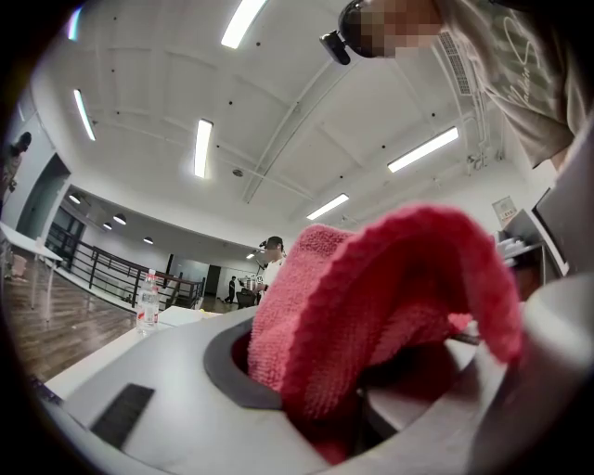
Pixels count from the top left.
Measured in 3D, the distance from the spot at (417, 138) to the spot at (235, 159) is 3.53 meters.
The spot at (417, 138) is at a depth of 1.74 meters.
From the spot at (296, 139) to the spot at (419, 129) it is 2.10 meters.
The distance from the camera to the spot at (419, 129) is 1.64 meters.
